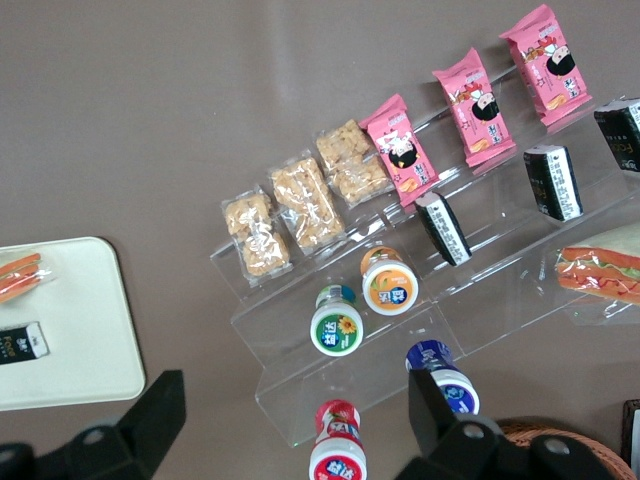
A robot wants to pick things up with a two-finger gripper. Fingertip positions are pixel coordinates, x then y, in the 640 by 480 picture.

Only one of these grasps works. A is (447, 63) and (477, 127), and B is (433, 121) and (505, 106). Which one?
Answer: B

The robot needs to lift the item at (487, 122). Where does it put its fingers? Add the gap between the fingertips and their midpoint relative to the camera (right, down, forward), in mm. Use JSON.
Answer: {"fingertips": [[441, 139], [500, 94]], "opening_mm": 87, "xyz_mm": [180, -152, 474]}

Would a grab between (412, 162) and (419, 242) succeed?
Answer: No

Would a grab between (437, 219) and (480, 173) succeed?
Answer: No

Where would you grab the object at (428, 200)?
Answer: [[419, 239], [461, 216]]

